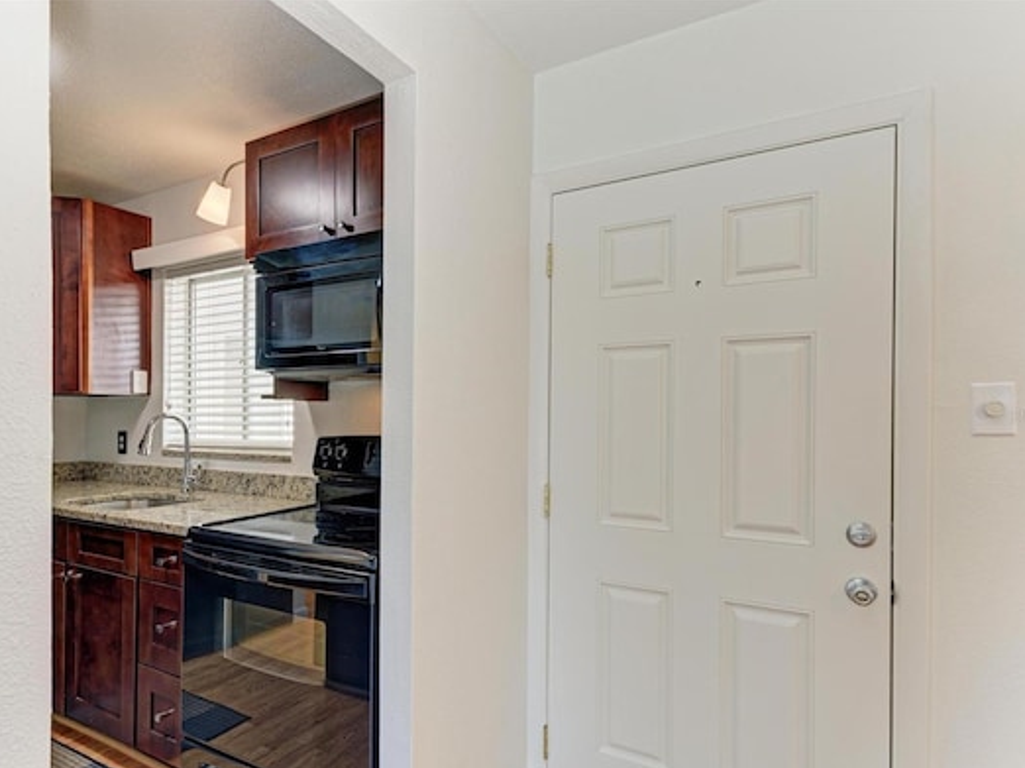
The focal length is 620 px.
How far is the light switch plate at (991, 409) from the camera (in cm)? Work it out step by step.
Edge pixels: (994, 382), (994, 436)
True size ≈ 12.4 cm
Size in the image = 436 - 382 = 54 px
Depth = focal length * true size / size in the image = 620 * 12.4 / 54 = 142.4 cm
